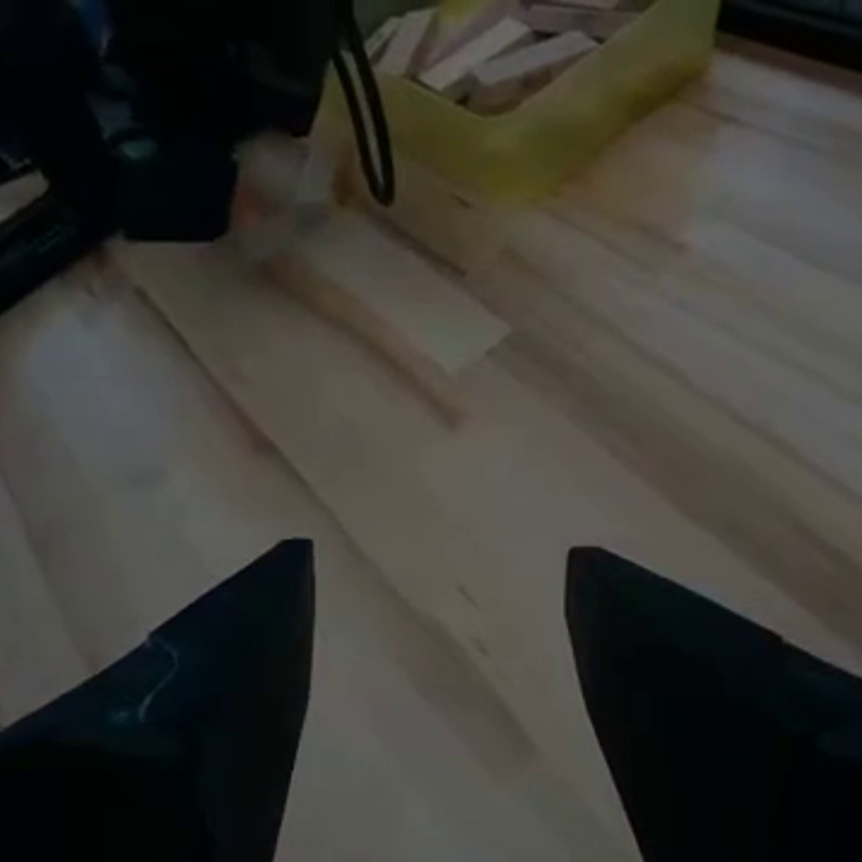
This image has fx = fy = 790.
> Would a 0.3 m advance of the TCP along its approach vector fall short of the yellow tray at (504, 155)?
yes
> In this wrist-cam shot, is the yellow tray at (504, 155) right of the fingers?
yes
